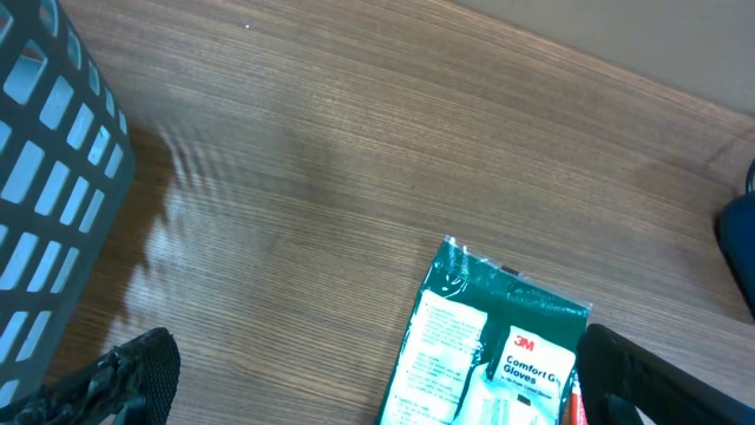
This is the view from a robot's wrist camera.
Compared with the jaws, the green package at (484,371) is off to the right.
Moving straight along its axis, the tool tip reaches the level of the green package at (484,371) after 13.1 cm.
